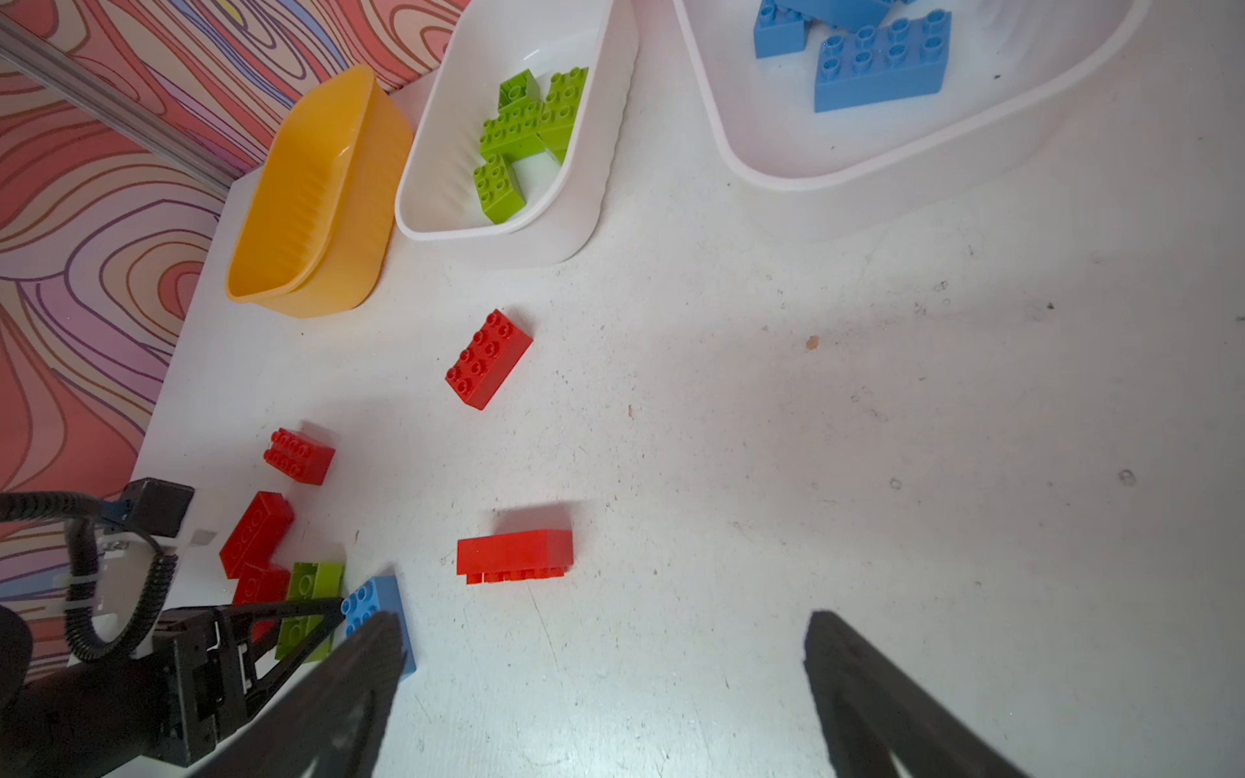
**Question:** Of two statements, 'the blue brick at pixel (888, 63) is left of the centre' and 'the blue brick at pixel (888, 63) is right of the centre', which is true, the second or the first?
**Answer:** the second

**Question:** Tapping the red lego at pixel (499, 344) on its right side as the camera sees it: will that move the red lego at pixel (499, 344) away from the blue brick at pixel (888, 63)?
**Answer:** yes

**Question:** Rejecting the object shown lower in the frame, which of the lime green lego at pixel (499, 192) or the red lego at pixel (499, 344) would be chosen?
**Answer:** the lime green lego

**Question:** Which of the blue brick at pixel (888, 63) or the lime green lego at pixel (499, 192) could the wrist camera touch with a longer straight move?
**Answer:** the lime green lego

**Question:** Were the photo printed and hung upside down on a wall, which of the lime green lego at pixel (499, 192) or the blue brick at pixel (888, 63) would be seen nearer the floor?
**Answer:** the blue brick

